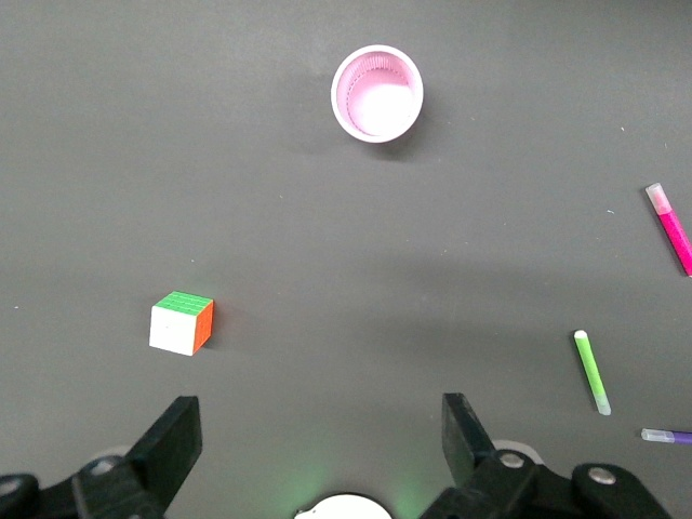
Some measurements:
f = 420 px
- Measure the straight-line distance from the surface at [387, 375] to the surface at [643, 154]. In centimeters, please. Just the number.
= 42.5
- distance from camera to the surface at [243, 213] in centimeters? Just the number.
= 55.3
- Can you measure the surface at [243, 213] to the surface at [667, 460] in centimeters? Just the number.
= 68.9
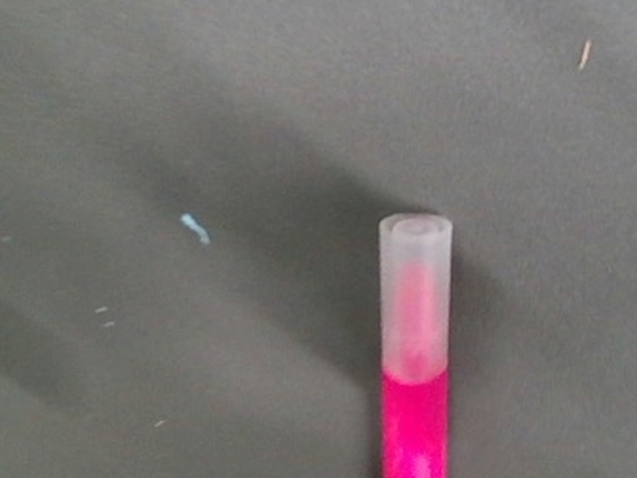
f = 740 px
- Measure the straight-line distance from the surface at [122, 292] to the surface at [8, 294]. In centimeters, please. Just the number.
= 3.0
- distance from camera to the surface at [128, 378] in centimeters? Just the number.
= 19.6
- Can you measure the surface at [447, 149] to the surface at [400, 246] in centimeters? Just the number.
= 2.3
